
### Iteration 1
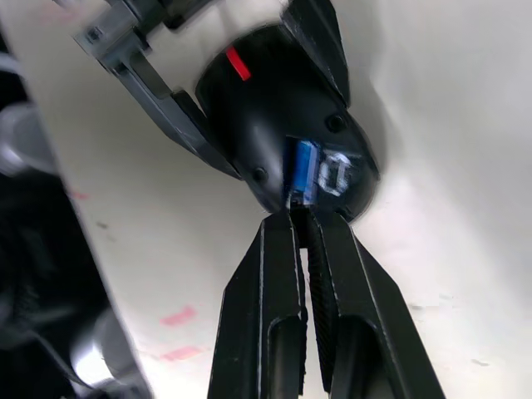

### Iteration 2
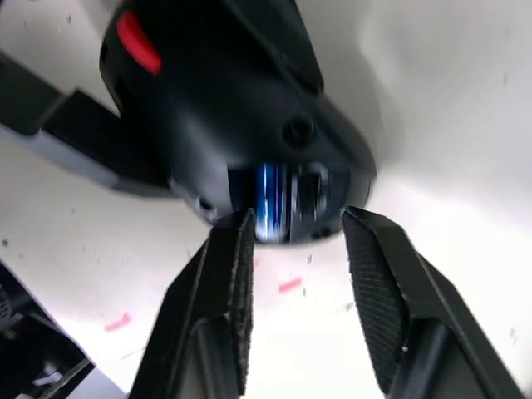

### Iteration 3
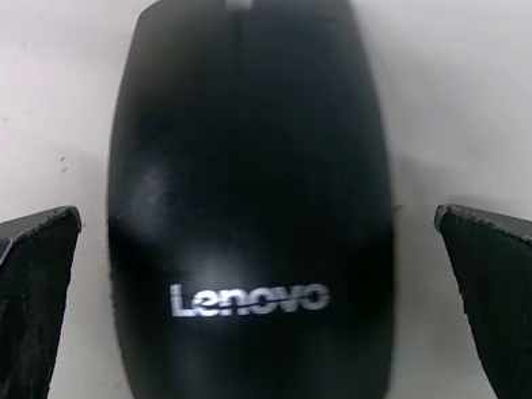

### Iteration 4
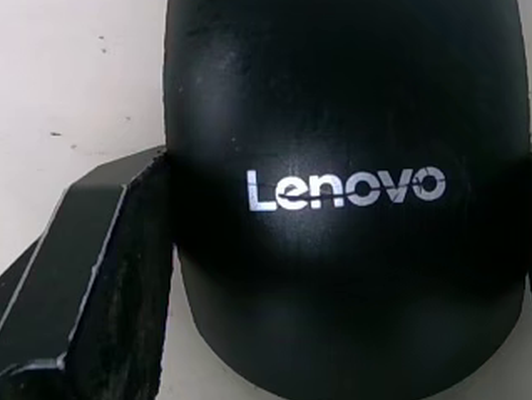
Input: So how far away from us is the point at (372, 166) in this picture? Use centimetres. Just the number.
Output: 8.6
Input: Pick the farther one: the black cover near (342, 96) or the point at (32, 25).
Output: point at (32, 25)
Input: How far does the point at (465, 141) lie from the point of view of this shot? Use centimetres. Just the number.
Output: 8.9
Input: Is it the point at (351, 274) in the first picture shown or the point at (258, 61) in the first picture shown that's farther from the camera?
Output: point at (258, 61) in the first picture shown
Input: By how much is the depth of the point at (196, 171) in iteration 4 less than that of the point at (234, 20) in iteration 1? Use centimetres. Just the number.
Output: 8.3
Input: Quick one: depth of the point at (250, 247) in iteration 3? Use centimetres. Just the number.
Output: 9.3
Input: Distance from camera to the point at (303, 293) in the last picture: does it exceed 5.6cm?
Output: Yes
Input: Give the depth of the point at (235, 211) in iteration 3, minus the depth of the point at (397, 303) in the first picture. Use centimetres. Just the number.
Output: 3.2
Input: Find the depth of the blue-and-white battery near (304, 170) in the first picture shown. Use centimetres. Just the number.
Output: 13.9
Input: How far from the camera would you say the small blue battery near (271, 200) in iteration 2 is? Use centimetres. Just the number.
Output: 10.6
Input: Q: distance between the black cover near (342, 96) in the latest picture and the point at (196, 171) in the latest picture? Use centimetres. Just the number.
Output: 2.4
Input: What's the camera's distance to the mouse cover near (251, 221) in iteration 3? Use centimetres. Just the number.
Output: 9.5
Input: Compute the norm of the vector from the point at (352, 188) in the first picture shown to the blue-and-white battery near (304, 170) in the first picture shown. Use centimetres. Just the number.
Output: 2.3
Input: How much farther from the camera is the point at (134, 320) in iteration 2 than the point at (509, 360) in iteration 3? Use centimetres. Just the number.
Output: 10.2
